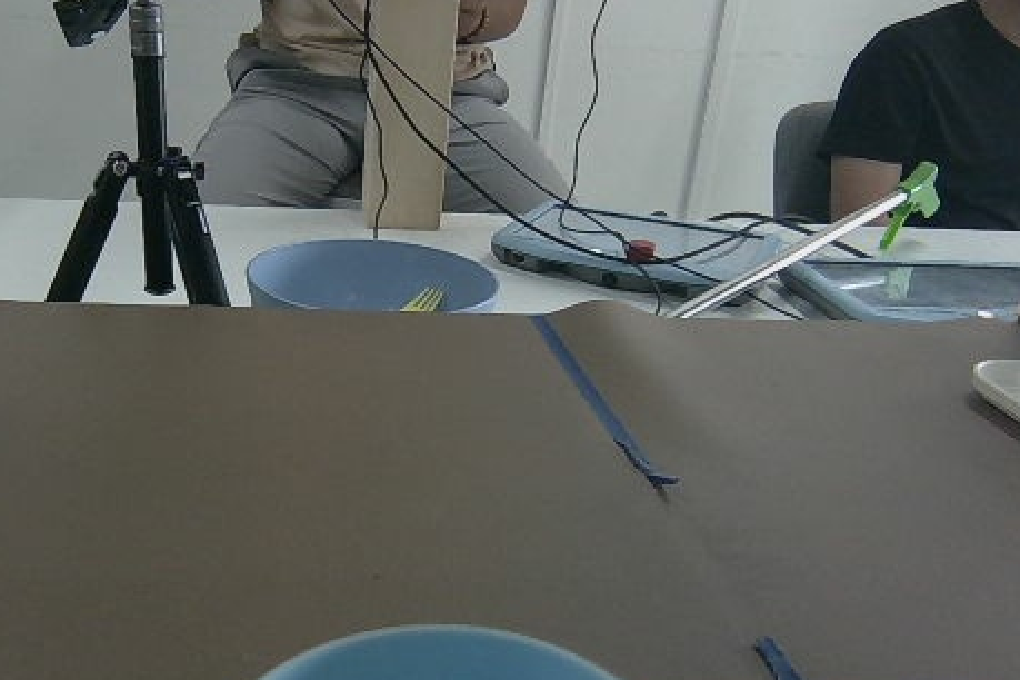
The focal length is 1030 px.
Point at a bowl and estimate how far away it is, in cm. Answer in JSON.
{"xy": [327, 274], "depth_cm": 86.1}
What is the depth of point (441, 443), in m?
0.532
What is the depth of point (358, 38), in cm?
157.9
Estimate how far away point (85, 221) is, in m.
0.721
